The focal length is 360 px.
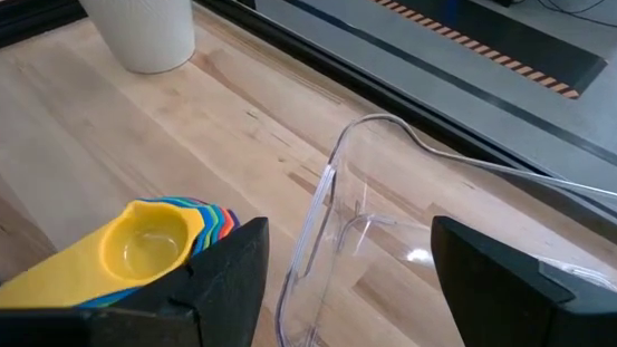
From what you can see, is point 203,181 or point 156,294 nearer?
point 156,294

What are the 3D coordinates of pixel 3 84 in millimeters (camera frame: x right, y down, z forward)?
(-345, -101, 418)

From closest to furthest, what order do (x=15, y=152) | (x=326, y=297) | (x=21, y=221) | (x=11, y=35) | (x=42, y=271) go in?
(x=42, y=271) < (x=326, y=297) < (x=21, y=221) < (x=15, y=152) < (x=11, y=35)

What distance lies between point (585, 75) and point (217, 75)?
2191mm

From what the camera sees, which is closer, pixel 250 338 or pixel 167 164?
pixel 250 338

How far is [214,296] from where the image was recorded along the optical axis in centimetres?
6.5

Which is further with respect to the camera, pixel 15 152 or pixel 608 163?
pixel 608 163

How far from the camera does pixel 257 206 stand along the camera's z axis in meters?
0.323

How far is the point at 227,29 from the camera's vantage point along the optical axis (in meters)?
0.499

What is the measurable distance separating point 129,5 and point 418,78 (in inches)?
66.56

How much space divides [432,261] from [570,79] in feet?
6.879

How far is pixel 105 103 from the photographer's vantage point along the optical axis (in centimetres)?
40.2

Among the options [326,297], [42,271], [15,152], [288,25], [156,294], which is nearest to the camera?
[156,294]

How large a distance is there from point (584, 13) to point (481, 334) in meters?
2.934

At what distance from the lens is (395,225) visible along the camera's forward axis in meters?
0.312

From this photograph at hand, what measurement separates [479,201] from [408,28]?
2.069 m

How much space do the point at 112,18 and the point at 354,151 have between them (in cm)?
28.4

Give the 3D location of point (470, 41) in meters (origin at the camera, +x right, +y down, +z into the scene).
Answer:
(0.941, -0.765, 2.053)

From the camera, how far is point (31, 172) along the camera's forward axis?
34.1 cm

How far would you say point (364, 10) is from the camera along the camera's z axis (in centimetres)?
225.2

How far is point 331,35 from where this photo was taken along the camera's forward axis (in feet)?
6.819

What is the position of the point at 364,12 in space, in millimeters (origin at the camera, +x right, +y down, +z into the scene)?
(352, -1009, 2243)

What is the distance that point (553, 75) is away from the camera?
1.866m
